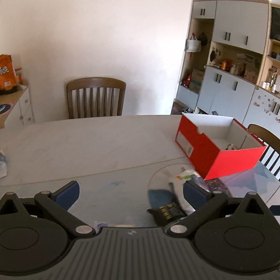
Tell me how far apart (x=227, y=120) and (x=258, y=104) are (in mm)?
1673

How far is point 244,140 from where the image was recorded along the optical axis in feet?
1.828

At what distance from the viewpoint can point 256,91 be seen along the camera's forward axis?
166.4 cm

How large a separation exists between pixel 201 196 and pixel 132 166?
329mm

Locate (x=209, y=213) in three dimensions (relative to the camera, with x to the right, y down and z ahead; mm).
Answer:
(35, 37, 70)

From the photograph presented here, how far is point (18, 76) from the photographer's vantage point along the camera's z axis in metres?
0.773

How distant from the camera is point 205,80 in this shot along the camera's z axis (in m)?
2.457

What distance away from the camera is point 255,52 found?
1561 mm

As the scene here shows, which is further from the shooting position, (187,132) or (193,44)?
(193,44)

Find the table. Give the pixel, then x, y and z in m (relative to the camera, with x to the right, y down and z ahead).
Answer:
(81, 140), at (-0.182, 0.000, 0.484)

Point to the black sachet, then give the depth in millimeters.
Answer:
(166, 211), 290 millimeters

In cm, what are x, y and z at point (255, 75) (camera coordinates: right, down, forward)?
(166.0, -92.8, 174.3)

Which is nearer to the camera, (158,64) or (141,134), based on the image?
(141,134)

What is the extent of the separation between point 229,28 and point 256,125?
1.903 m

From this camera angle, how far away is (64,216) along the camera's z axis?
0.066 m

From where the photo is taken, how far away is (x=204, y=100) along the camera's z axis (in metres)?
2.573

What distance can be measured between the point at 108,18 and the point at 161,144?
0.977 metres

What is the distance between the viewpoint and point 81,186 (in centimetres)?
33.9

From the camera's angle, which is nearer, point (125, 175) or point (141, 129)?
point (125, 175)
